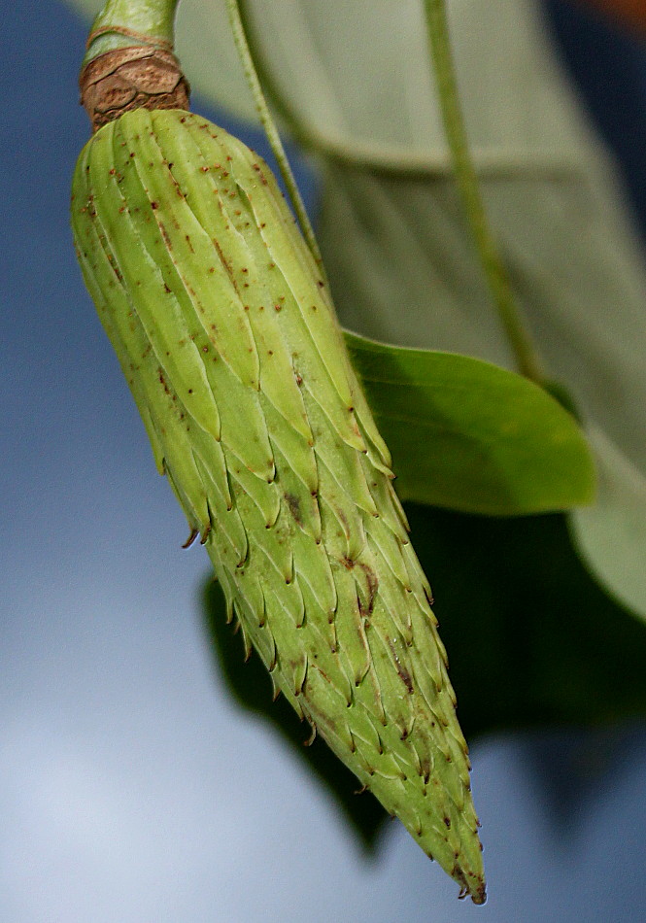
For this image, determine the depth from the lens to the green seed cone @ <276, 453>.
around 0.116 metres
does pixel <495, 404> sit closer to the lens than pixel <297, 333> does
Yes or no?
no
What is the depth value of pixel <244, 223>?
around 0.118 metres
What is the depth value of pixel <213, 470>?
around 0.117 metres
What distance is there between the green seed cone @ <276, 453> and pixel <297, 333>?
around 0.012 metres
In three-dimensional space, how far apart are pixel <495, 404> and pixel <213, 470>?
around 0.045 metres
